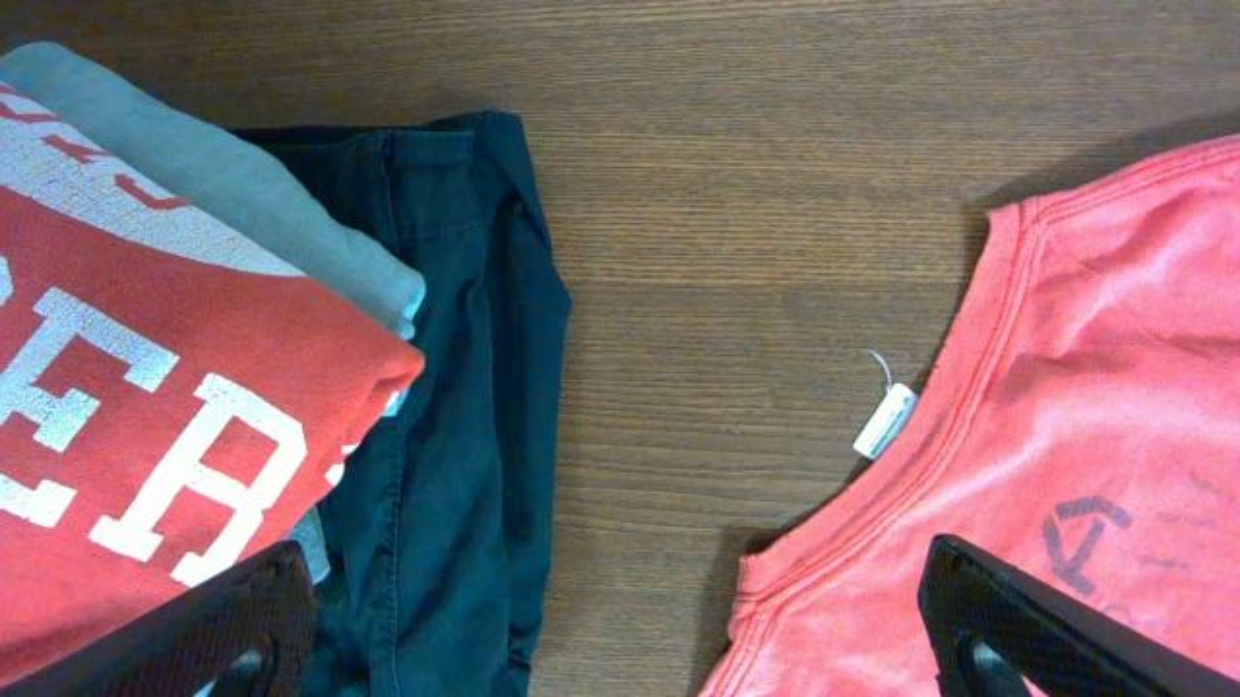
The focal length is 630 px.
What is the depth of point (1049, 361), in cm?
24.6
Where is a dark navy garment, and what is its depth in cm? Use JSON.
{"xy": [436, 510], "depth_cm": 22.4}
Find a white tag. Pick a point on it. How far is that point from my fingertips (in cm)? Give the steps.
Where the fingertips would meet: pixel (617, 572), depth ≈ 9.5 cm
White tag: pixel (894, 413), depth ≈ 25.2 cm
Forward = object depth − fingertip depth = 25.2 − 9.5 = 15.7 cm
Right of the fingertips ≈ 11.0 cm
Down from the fingertips ≈ -0.8 cm
Total distance = √(forward² + right² + down²) = √(15.7² + 11.0² + (-0.8)²) = 19.2 cm
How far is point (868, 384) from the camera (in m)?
0.255
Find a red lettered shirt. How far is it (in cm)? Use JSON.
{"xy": [1060, 457], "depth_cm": 24.3}
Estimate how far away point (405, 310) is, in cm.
22.1
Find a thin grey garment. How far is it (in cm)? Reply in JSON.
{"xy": [190, 155], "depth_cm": 20.1}
